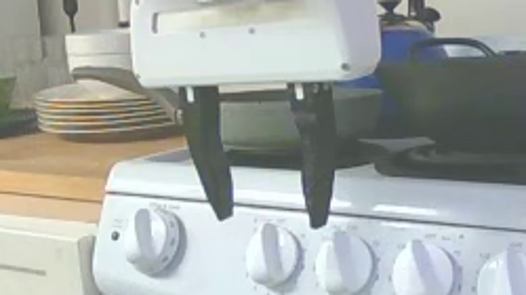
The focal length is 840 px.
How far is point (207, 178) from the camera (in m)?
0.605
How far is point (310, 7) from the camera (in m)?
0.521
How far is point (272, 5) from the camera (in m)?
0.540
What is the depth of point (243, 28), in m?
0.554
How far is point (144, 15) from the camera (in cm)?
60.3
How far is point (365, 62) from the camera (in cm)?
52.2
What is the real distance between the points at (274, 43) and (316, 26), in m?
0.036
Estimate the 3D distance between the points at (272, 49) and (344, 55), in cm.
5.7
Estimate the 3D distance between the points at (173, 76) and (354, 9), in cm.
15.9
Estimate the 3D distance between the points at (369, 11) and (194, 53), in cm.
13.5
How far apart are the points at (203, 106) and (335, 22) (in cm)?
14.3
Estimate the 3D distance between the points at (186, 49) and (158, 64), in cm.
3.1
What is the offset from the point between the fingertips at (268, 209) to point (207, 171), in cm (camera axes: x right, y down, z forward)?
-4.5, -2.6, 1.2
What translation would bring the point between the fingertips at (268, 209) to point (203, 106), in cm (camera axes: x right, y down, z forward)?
-4.7, -7.3, 0.5
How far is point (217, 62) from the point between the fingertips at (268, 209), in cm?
11.0
